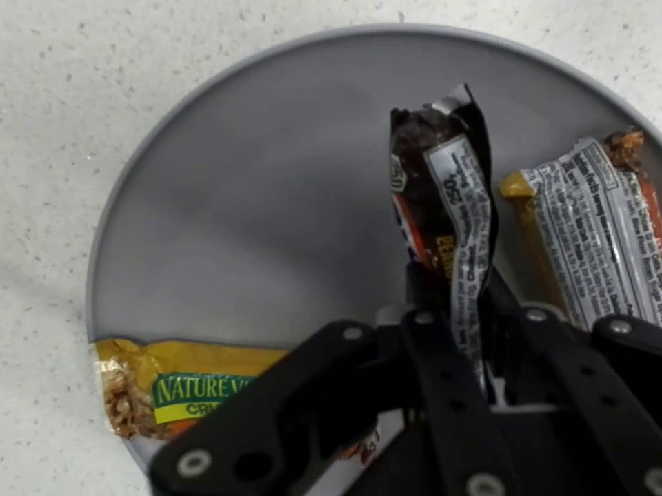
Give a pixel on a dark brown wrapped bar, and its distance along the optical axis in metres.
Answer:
(434, 176), 0.134 metres

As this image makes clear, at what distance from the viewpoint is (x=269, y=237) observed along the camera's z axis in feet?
0.697

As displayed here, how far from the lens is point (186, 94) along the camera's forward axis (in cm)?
20.5

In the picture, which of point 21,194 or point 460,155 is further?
point 21,194

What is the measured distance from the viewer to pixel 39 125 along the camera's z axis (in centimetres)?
22.1

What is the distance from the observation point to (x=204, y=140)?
19.8cm

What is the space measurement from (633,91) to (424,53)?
76 millimetres

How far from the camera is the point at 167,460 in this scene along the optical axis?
8.5 centimetres

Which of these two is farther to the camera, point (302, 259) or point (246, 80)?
point (302, 259)

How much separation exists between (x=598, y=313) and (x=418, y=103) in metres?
0.098

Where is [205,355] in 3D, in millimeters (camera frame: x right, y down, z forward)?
(-54, 46, 220)

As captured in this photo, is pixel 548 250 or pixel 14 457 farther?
pixel 14 457

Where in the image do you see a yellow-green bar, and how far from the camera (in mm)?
[191, 386], 210 mm

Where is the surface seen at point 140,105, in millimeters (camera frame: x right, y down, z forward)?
(-78, -58, 210)

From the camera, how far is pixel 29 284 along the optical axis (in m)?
0.248

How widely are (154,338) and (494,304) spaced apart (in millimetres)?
162

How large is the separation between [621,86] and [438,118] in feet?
0.295

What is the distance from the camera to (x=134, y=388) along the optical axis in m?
0.220

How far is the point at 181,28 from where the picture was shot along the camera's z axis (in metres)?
0.197
